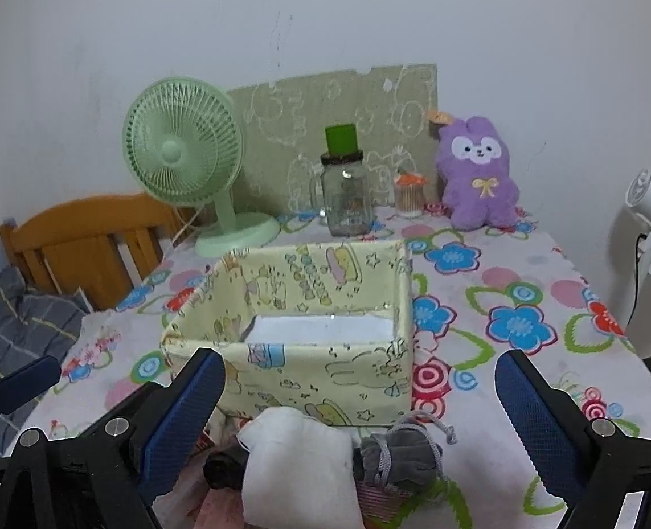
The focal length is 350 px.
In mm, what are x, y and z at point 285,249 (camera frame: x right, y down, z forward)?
(-42, -15, 364)

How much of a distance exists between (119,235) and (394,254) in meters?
0.799

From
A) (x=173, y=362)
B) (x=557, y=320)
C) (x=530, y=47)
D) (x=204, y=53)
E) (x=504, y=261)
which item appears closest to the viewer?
(x=173, y=362)

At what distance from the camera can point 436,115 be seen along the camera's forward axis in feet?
1.924

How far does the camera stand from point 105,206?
773mm

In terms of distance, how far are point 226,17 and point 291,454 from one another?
72.8cm

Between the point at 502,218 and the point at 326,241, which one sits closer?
the point at 502,218

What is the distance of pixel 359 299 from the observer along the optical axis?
0.370 metres

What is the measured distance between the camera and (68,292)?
3.170 feet

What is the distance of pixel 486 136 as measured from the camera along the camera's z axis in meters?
0.545

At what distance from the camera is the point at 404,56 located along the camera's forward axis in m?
0.555

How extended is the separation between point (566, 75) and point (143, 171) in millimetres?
807

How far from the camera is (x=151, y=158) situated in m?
0.484

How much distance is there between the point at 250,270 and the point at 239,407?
0.509ft

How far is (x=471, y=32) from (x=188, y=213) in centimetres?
70.7

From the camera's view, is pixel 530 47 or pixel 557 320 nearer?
pixel 557 320

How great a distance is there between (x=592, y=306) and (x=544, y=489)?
0.804 ft

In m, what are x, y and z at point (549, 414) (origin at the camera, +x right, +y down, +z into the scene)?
(0.055, 0.039, 0.069)

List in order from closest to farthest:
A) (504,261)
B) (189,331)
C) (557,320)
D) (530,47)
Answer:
(189,331), (557,320), (504,261), (530,47)

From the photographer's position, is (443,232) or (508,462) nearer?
(508,462)

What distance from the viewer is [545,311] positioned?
33.9 centimetres

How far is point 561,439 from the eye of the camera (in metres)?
0.060

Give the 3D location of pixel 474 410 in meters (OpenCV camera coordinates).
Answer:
(0.122, 0.124, 0.257)
